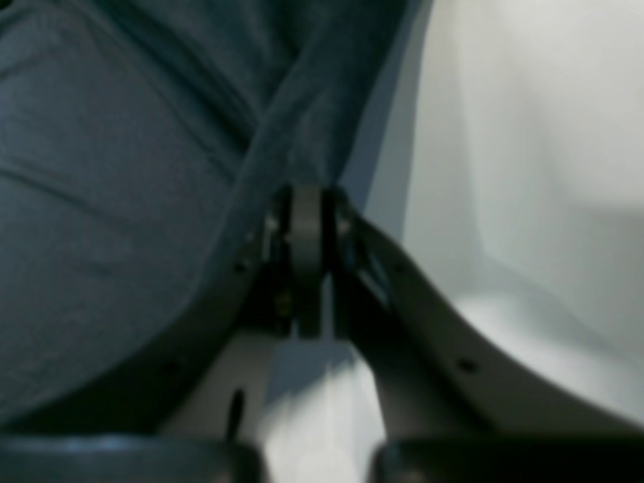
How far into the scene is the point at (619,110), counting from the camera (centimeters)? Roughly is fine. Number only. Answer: 13
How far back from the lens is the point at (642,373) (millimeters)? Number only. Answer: 120
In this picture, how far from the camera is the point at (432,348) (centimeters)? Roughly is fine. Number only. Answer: 6
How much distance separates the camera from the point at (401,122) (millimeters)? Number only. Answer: 161
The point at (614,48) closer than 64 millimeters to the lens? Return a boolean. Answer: False
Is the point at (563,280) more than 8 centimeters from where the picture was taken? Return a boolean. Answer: True
